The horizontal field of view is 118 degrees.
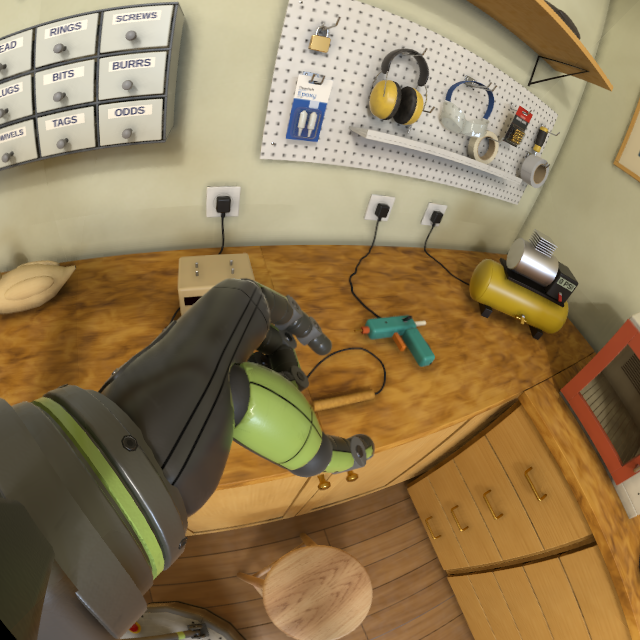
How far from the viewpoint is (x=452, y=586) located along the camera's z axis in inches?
32.87

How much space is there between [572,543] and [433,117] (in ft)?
3.919

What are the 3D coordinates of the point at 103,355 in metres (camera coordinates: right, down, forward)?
(-0.404, 0.066, 0.478)

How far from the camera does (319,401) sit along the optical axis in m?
0.502

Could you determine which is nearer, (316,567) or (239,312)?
(239,312)

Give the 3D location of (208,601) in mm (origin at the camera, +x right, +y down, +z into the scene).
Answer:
(-414, 1046, 758)

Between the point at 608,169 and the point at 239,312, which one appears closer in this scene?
the point at 239,312

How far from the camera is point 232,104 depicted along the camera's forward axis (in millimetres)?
540

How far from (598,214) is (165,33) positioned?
1385mm

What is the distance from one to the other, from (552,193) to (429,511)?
1395 millimetres

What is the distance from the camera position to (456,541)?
0.854 meters

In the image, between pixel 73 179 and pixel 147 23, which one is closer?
pixel 147 23

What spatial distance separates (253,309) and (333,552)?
83.3 centimetres

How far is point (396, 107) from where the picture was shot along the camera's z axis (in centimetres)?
55.4

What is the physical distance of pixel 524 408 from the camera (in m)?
0.633

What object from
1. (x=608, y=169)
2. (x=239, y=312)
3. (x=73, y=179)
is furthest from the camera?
(x=608, y=169)

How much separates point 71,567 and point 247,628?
1.310 m

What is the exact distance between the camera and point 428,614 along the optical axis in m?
0.821

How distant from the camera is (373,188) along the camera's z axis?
2.680 feet

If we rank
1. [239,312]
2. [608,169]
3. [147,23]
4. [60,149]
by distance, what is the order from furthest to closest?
[608,169]
[60,149]
[147,23]
[239,312]

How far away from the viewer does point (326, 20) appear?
0.429m

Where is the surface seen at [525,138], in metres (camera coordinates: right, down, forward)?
(0.710, -0.627, 0.773)

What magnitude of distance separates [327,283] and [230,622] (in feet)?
3.911
